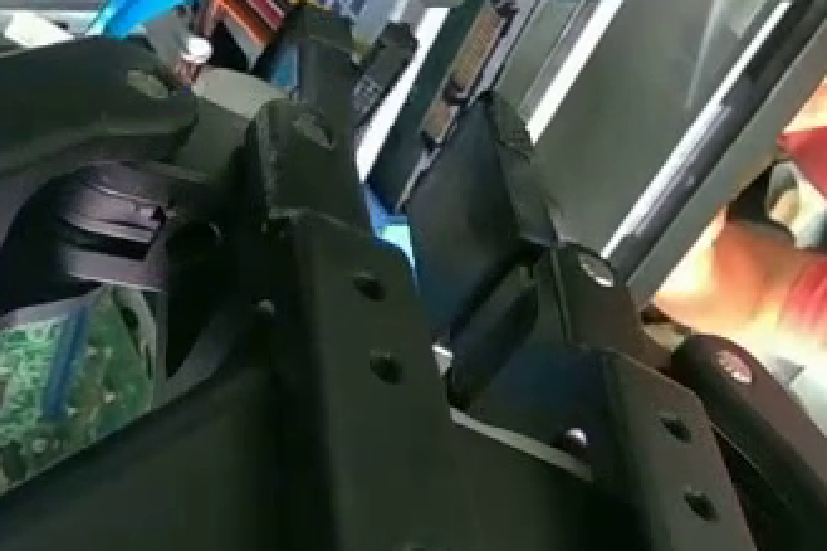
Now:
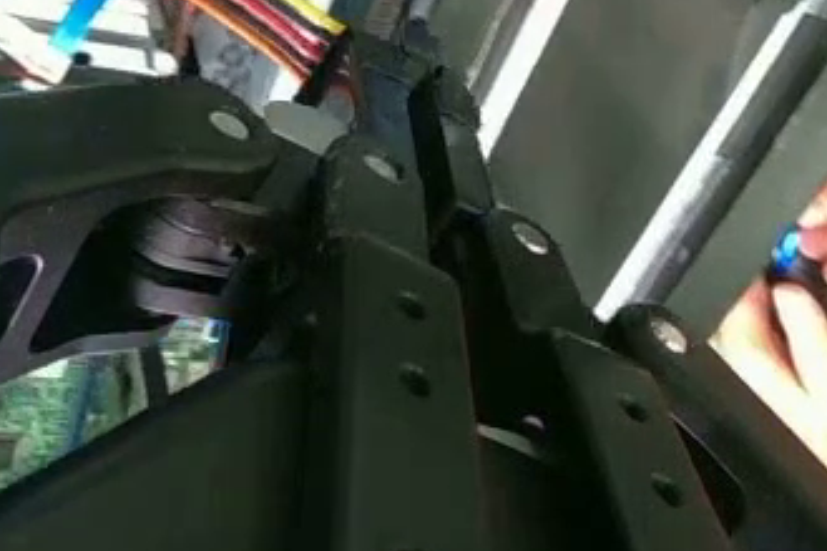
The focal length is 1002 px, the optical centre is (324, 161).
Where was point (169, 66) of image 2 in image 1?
[206, 53]
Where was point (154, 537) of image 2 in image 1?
on the gripper
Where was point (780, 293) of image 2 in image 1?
hidden
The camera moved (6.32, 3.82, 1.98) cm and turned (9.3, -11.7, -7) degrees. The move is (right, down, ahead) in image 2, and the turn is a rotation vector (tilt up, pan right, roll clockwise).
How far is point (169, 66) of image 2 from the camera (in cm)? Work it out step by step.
Match in image 1: (206, 53)
Lens distortion: small
Corrected for the turn = (206, 53) rotated by (-9.3, 11.7, 7) degrees = (415, 215)
Parallax in x = 415 - 169 = 246 px
Pixels from centre = 415 - 324 = 91 px
Depth = (focal length · move right - pixels from centre · move ahead) / parallax = (1002 · 6.32 - 91 · 1.98) / 246 = (6332.64 - 180.18) / 246 = 6152.46 / 246 = 25.0 cm
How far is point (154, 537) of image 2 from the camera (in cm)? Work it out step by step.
Match in image 1: it moves with the camera, so can't triangulate
Estimated depth ≈ 6.6 cm
